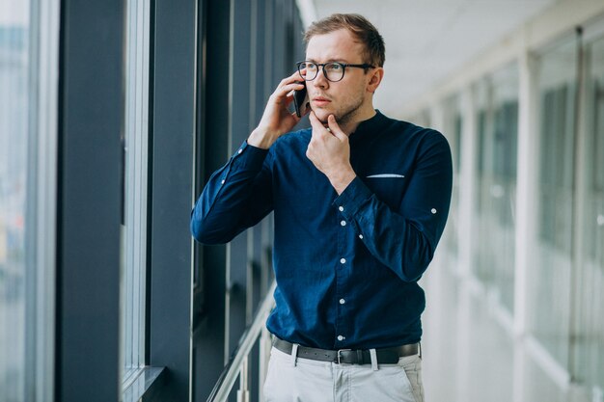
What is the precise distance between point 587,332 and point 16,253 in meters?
5.07

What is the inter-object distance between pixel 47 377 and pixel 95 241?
0.29 metres

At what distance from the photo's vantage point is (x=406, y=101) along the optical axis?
1900cm

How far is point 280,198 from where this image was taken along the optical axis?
79.1 inches

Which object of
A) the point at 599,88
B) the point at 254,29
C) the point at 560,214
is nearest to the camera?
the point at 254,29

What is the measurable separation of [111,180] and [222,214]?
48cm

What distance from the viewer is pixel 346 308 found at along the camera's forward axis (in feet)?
6.23

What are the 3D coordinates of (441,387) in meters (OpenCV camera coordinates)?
(1.11, 1.49, 5.66)

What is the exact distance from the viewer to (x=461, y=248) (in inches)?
450

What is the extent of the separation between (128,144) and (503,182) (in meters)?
7.03

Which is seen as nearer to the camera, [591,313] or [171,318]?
[171,318]

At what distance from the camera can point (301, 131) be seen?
2096 millimetres

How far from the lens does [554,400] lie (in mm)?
5379

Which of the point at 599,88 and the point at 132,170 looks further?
the point at 599,88

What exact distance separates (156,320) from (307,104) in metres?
0.98

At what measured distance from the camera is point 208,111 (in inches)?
120

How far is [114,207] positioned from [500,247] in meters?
7.87

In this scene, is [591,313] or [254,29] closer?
[254,29]

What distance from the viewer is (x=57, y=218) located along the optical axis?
4.58 ft

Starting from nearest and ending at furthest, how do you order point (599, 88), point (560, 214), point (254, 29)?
point (254, 29), point (599, 88), point (560, 214)

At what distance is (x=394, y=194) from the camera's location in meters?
1.93

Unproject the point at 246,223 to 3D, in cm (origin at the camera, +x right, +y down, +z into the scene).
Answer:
(-16, 6, 205)

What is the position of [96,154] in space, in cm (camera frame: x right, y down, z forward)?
(-43, -10, 149)
